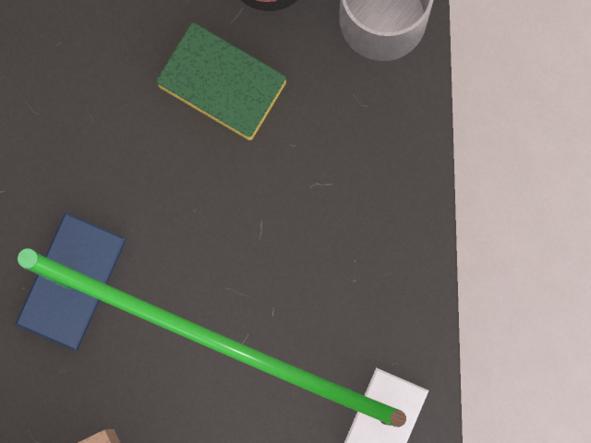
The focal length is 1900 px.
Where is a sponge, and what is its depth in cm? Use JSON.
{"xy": [221, 81], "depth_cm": 168.9}
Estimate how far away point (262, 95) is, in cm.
168.7
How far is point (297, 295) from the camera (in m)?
1.694
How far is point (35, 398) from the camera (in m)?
1.688
